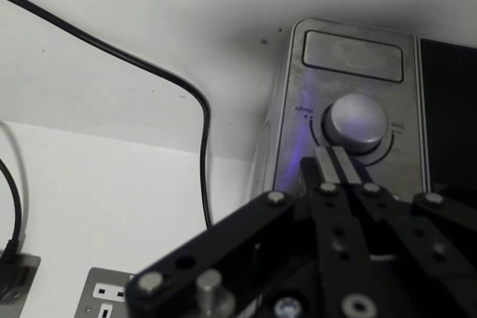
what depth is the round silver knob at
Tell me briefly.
The round silver knob appears at a camera distance of 0.183 m.

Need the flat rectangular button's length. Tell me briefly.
The real-world length of the flat rectangular button comes to approximately 0.059 m.

